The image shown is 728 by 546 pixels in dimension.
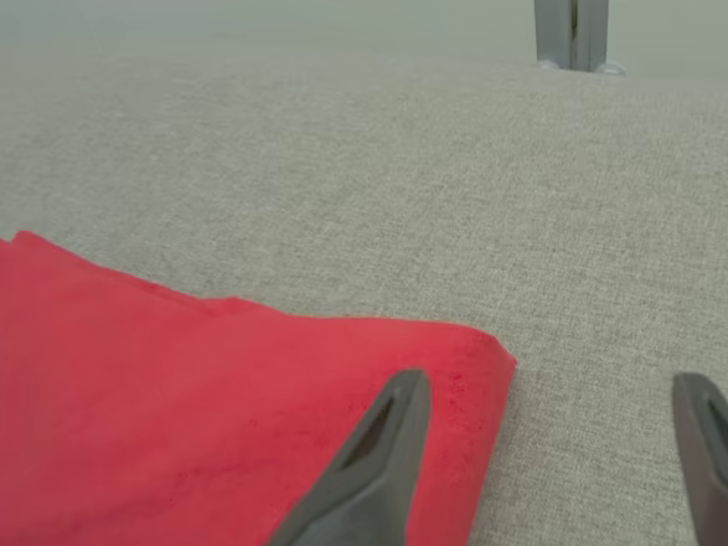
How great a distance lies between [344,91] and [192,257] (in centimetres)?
14.8

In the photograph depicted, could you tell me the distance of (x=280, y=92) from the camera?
39.1 cm

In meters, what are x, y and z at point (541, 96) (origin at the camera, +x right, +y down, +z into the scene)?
(0.097, -0.099, 0.339)

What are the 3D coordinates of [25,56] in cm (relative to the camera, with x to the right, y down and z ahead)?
(-23.8, -15.4, 52.8)

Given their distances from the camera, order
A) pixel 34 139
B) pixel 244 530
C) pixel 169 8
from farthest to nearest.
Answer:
pixel 169 8 → pixel 34 139 → pixel 244 530

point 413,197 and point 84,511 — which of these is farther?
point 413,197

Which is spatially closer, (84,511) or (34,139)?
(84,511)

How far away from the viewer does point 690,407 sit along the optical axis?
0.286 feet

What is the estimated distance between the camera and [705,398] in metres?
0.09

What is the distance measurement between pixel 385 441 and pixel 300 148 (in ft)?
0.85

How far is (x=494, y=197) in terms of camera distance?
0.27 m

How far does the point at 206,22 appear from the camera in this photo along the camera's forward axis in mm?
844

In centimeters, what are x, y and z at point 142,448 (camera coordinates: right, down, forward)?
(-5.5, 4.5, 17.0)

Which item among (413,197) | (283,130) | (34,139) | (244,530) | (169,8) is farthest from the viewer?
(169,8)

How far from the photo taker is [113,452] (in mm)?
172

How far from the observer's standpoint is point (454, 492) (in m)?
0.15

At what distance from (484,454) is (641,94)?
254 millimetres

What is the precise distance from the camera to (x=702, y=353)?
185mm

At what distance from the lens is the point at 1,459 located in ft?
0.61

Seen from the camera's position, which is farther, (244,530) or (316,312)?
(316,312)

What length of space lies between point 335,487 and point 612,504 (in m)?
0.11

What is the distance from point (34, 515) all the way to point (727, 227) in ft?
0.80

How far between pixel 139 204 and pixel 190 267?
2.49 inches
